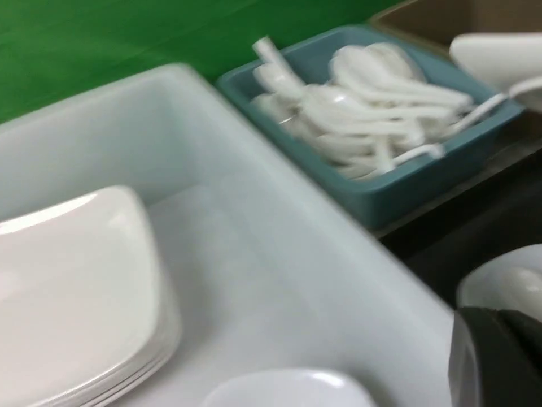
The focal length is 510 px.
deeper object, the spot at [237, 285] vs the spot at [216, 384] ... the spot at [237, 285]
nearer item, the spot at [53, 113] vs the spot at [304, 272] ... the spot at [304, 272]
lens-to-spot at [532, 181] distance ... 545 millimeters
